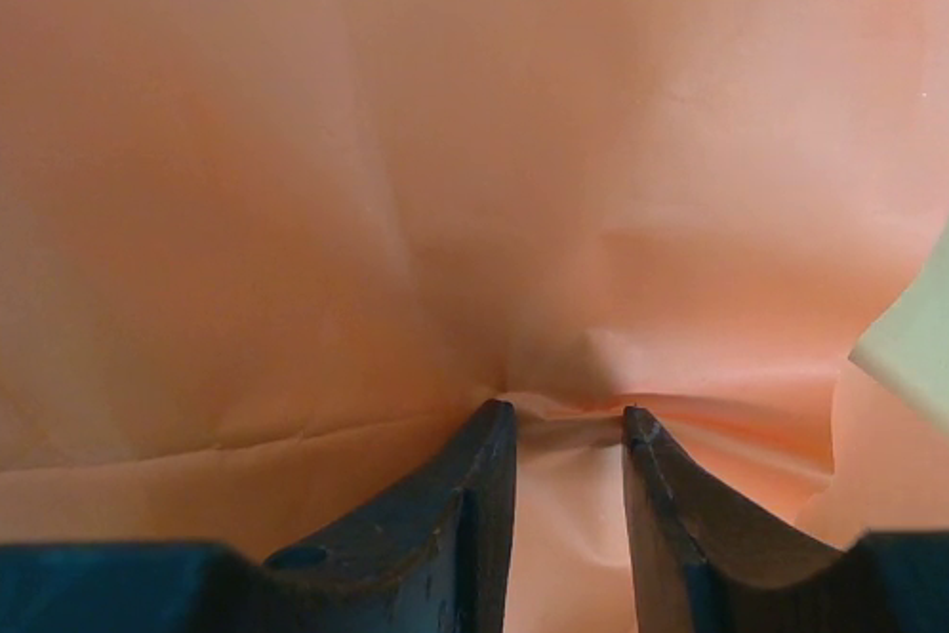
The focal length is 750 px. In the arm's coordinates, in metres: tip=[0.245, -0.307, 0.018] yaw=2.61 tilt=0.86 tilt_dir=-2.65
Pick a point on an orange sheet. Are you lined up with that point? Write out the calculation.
Orange sheet: pixel (343, 151)
Going straight down, the gripper lands at: (564, 417)
Offset right in the image ≈ -0.040 m
Offset up in the image ≈ 0.051 m
Image right, in the arm's axes = (cos(yaw), sin(yaw)) = (cos(2.61), sin(2.61)) = (-0.862, 0.507)
Image up, in the arm's axes = (-sin(yaw), cos(yaw)) = (-0.507, -0.862)
Move = offset right × image right + offset up × image up = -0.040 × (-0.862, 0.507) + 0.051 × (-0.507, -0.862) = (0.009, -0.064) m
New position = tip + move = (0.245, -0.307) + (0.009, -0.064) = (0.254, -0.371) m
Length of the move = √(0.009² + (-0.064)²) = 0.065 m
Lined up (within 0.02 m)? 0.065 ≥ 0.02, so no
